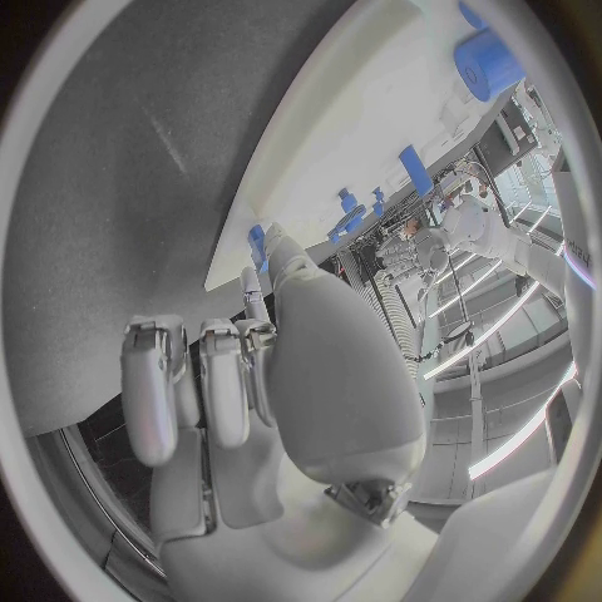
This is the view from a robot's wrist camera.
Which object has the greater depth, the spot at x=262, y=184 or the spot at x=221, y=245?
The spot at x=221, y=245

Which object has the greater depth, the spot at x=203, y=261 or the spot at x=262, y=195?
The spot at x=203, y=261

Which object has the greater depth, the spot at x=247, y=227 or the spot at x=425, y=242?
The spot at x=425, y=242

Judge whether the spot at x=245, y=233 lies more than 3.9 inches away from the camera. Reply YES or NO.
YES

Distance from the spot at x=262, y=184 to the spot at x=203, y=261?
~3.3 inches

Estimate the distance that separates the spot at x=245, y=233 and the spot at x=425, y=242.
~18.1 inches

